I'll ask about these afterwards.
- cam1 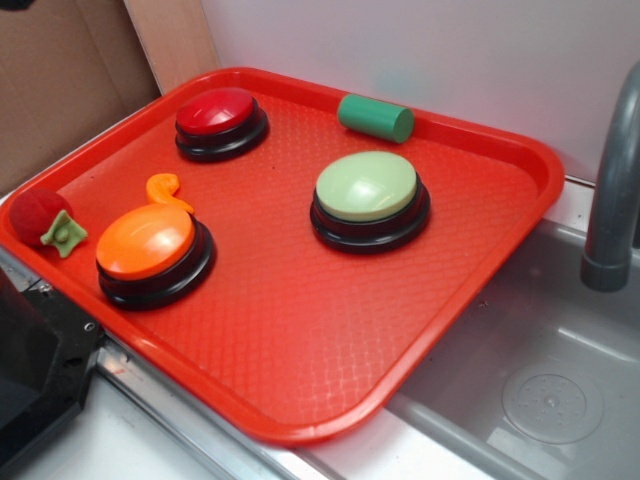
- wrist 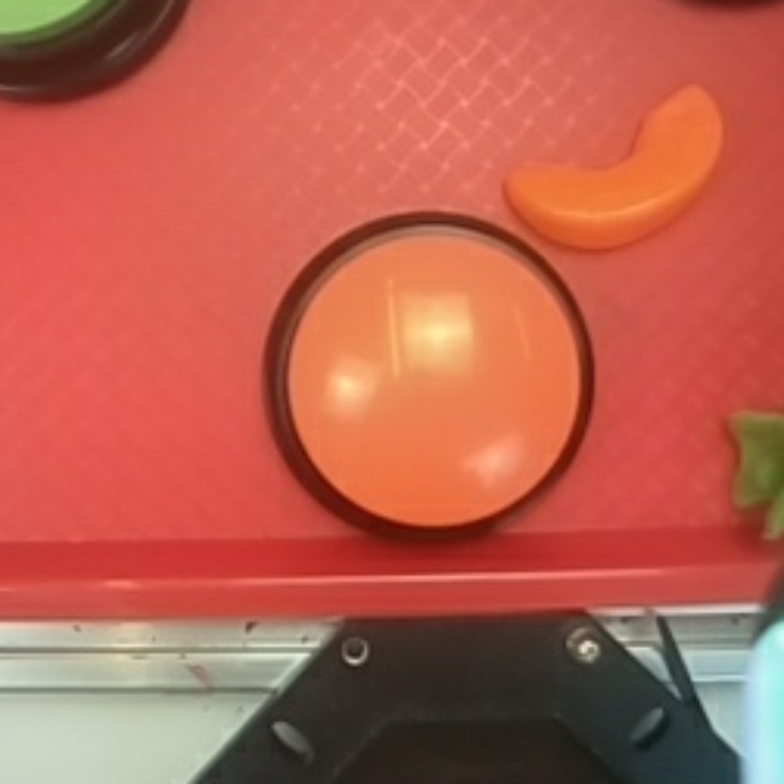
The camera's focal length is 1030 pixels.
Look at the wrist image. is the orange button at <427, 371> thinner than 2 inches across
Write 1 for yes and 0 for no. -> 0
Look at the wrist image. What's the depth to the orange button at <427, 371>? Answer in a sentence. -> The distance between the camera and the orange button at <427, 371> comes out to 9.5 inches.
